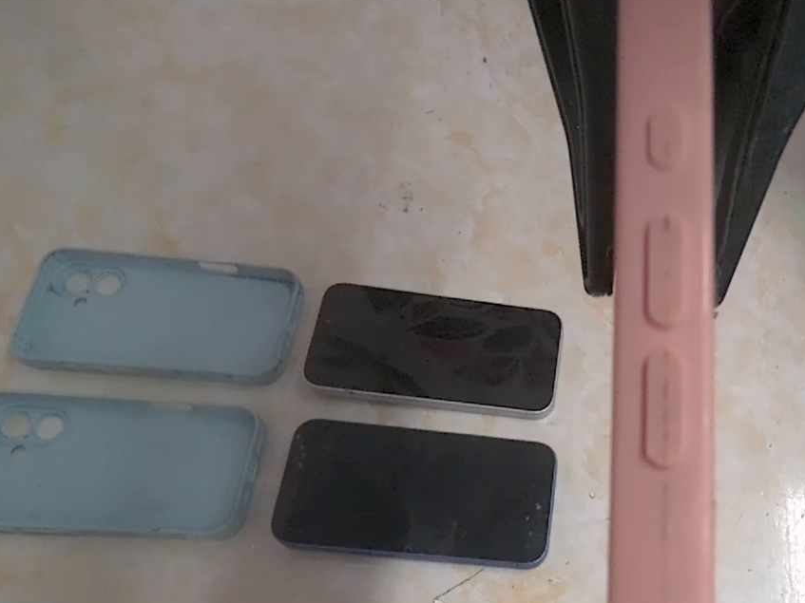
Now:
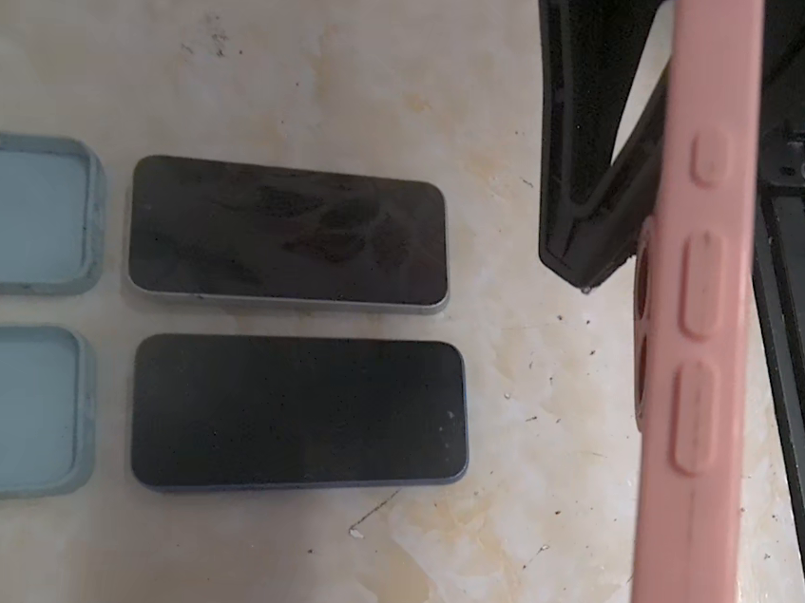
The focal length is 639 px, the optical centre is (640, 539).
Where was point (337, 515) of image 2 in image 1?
[427, 585]
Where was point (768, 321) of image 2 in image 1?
out of view
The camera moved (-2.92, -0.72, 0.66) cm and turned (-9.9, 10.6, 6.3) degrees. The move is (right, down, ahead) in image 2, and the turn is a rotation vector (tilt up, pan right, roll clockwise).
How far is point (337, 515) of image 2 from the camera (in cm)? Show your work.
Same point in image 1: (427, 585)
Lens distortion: small
With the camera's turn undone = (427, 585) rotated by (9.9, -10.6, -6.3) degrees = (286, 505)
Shift in x = 286 - 337 = -51 px
Pixels from centre = 286 - 640 = -354 px
Depth = (focal length * move right - pixels from centre * move ahead) / shift = (639 * (-2.92) - (-354) * 0.66) / (-51) = (-1865.88 - (-233.64)) / (-51) = -1632.24 / (-51) = 32.0 cm
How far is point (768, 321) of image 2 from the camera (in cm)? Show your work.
Same point in image 1: out of view, so can't triangulate
Depth: about 39.1 cm
